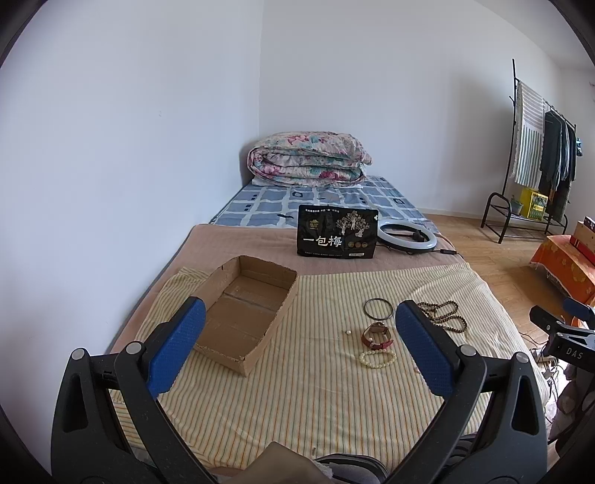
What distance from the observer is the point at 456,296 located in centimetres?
49.2

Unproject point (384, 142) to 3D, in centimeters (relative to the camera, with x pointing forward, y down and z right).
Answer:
(165.6, -74.6, 69.7)

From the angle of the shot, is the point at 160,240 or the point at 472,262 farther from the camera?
the point at 472,262

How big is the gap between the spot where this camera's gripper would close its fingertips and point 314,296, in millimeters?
408

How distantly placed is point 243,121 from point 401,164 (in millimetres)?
1292

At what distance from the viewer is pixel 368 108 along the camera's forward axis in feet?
5.055

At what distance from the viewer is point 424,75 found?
4.389 feet

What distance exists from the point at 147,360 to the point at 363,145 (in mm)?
1877

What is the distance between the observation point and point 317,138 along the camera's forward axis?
4.122 ft

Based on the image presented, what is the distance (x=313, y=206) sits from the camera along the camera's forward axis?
0.644 meters

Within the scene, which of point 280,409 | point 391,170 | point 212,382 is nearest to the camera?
point 280,409

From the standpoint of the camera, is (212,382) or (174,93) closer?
(212,382)

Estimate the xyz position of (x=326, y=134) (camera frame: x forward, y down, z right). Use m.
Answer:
(1.304, -0.612, 0.171)

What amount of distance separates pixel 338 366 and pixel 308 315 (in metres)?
0.136

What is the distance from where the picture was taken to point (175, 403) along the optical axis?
10.25 inches

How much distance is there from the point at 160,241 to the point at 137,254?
0.361ft

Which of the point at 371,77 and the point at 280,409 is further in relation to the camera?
the point at 371,77

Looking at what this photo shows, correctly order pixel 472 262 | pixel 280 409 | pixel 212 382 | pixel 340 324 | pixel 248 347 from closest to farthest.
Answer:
1. pixel 280 409
2. pixel 212 382
3. pixel 248 347
4. pixel 340 324
5. pixel 472 262

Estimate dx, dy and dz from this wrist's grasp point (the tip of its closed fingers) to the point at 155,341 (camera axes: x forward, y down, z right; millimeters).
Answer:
(-59, 8, -57)

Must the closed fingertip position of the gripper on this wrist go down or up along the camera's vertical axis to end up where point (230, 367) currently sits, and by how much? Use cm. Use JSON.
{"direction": "down", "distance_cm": 18.6}

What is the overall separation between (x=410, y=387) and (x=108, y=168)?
72.5cm

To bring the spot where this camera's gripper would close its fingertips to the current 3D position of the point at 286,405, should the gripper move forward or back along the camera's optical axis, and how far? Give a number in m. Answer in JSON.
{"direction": "forward", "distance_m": 0.159}

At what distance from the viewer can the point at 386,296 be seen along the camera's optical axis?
51.6 centimetres

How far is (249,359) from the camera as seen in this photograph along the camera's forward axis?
0.321 meters

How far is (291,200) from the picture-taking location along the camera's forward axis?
114.4 cm

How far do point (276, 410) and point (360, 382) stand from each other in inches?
5.90

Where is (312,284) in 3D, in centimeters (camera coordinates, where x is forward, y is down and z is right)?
(56.2, 12.4, 3.4)
